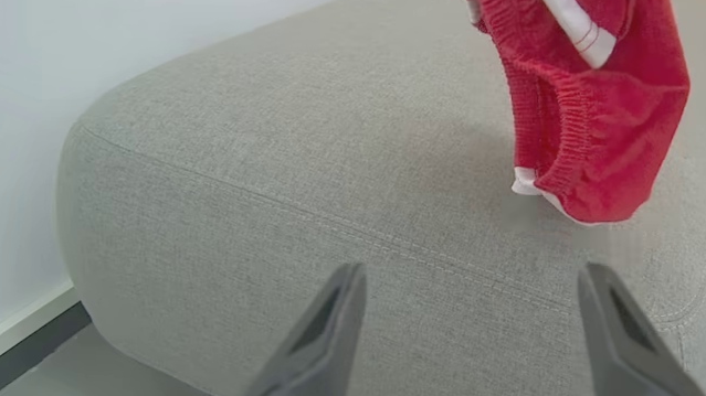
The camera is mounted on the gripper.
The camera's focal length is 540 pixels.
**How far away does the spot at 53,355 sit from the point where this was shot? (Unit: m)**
The camera is 0.661 metres from the spot at 53,355.

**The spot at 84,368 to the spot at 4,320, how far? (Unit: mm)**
Straight line: 95 millimetres.

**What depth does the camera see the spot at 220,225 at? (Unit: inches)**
The camera is 16.1 inches from the spot at 220,225.

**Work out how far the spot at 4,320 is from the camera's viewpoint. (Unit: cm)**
Roughly 61.2 centimetres.

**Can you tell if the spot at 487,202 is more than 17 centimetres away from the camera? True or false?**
true

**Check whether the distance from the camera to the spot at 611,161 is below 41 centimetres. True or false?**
true

